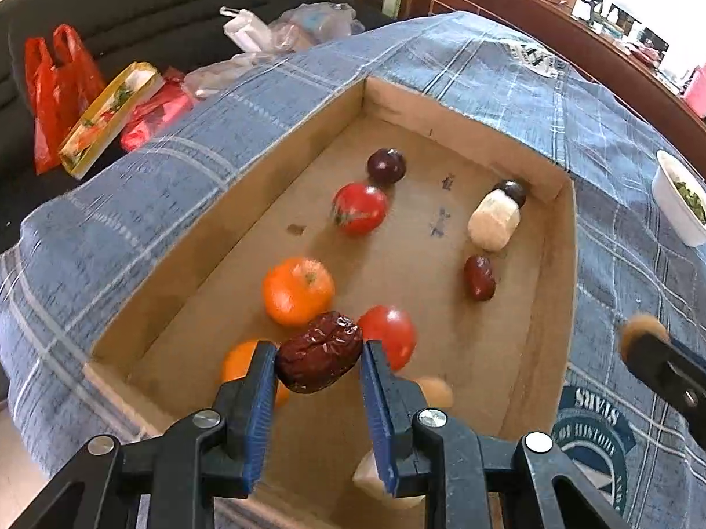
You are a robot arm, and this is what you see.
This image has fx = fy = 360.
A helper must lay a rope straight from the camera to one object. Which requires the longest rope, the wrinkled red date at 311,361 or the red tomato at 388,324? The red tomato.
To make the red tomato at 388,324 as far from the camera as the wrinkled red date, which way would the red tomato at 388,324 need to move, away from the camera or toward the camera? Toward the camera.
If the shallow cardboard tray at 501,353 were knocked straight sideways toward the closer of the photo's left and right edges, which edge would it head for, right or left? Right.
